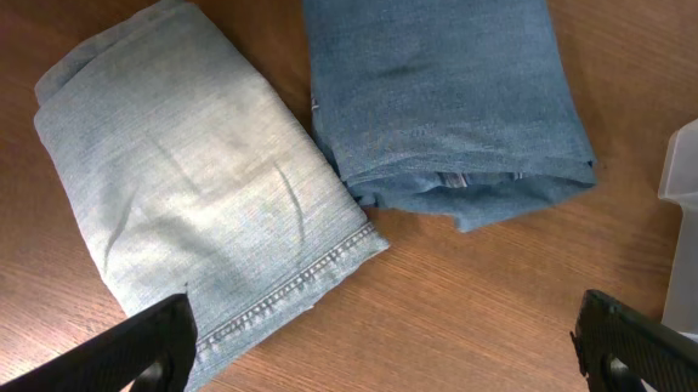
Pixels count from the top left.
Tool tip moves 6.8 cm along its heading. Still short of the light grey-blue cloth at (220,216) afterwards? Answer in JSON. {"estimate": true}
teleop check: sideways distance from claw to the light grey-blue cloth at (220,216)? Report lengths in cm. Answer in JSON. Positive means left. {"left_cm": 11.4}
